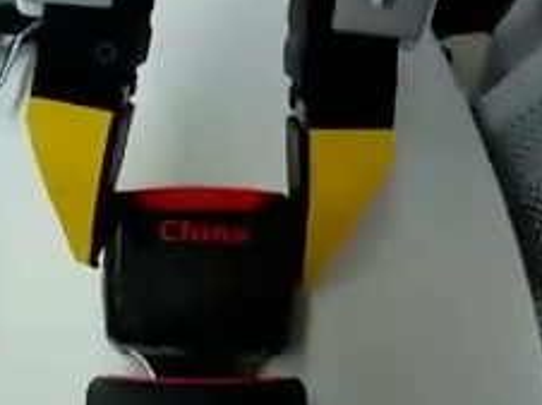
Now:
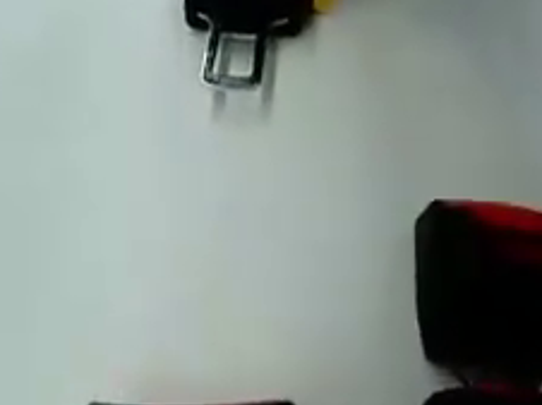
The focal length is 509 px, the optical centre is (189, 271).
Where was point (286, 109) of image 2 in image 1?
hidden
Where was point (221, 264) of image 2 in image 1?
out of view
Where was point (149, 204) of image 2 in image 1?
out of view
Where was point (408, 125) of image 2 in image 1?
[164, 101]
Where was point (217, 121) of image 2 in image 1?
out of view
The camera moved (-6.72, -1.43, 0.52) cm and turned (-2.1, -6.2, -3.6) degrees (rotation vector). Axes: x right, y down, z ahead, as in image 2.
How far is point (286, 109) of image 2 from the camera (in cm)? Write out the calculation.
Match in image 1: hidden, so can't triangulate
Depth by eye ~ 17.8 cm
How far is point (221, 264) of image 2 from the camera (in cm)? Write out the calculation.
Match in image 1: out of view, so can't triangulate
Depth by eye ~ 15.8 cm
